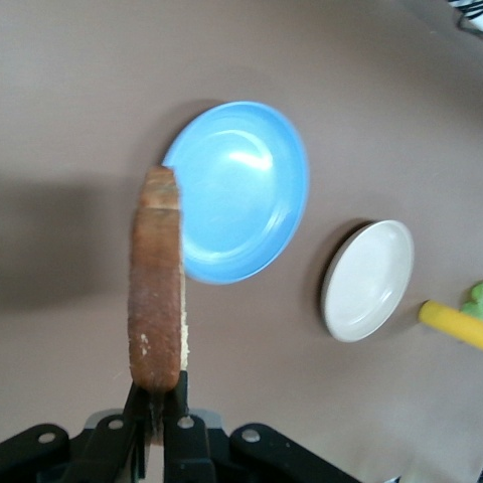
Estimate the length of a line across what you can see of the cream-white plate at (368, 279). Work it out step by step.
Physical span ≈ 20.4 cm
Edges: (337, 338), (396, 220)
Span in pixels = √((396 - 337)² + (338 - 220)²) = 132 px
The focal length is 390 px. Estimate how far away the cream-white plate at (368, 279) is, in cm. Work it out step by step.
Depth = focal length · physical span / span in pixels = 390 · 20.4 / 132 = 60.3 cm
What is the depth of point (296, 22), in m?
0.426
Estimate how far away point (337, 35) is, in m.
0.460
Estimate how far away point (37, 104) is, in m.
0.324
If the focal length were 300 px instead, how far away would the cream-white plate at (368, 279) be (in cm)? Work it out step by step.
Depth = focal length · physical span / span in pixels = 300 · 20.4 / 132 = 46.4 cm
